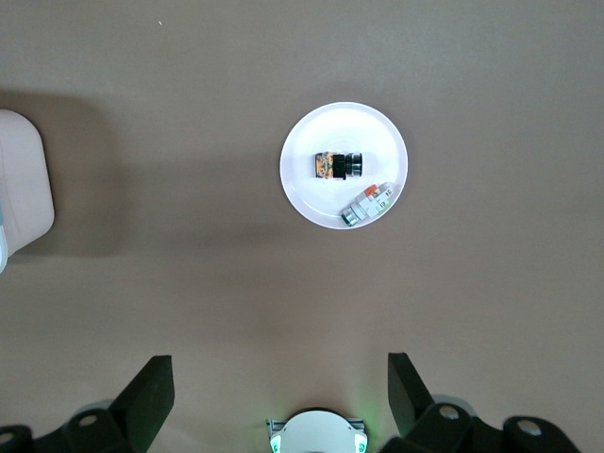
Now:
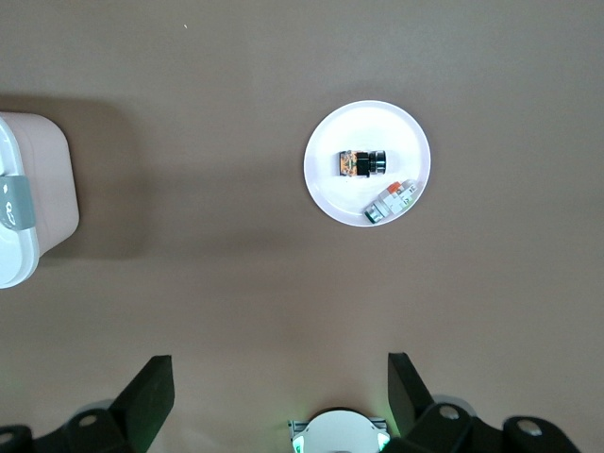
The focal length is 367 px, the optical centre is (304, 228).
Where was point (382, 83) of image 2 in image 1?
[360, 84]
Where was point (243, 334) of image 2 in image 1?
[220, 334]
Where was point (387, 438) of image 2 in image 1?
[364, 438]
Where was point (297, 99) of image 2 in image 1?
[274, 99]
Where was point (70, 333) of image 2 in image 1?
[47, 330]
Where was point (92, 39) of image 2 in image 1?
[65, 33]
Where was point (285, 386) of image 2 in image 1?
[263, 386]
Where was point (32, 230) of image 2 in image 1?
[1, 229]
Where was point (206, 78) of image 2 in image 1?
[181, 76]
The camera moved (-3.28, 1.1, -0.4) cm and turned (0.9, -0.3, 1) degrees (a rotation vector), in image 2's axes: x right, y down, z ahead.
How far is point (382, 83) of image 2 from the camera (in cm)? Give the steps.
Same point in image 1: (360, 84)
Lens distortion: small
Without the rotation = (360, 84) rotated by (-0.9, 0.3, -1) degrees = (359, 90)
Parallax in x = 359 - 382 = -23 px
Pixels from centre = 359 - 304 = 55 px
Depth = (focal length × move right - pixels from centre × move ahead) / parallax = (367 × (-3.28) - 55 × (-0.4)) / (-23) = (-1203.76 - (-22)) / (-23) = -1181.76 / (-23) = 51.4 cm
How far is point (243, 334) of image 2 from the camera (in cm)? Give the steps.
Same point in image 1: (220, 334)
Lens distortion: small
Without the rotation = (220, 334) rotated by (-0.9, 0.3, -1) degrees = (224, 342)
Parallax in x = 224 - 243 = -19 px
Pixels from centre = 224 - 304 = -80 px
Depth = (focal length × move right - pixels from centre × move ahead) / parallax = (367 × (-3.28) - (-80) × (-0.4)) / (-19) = (-1203.76 - 32) / (-19) = -1235.76 / (-19) = 65.0 cm
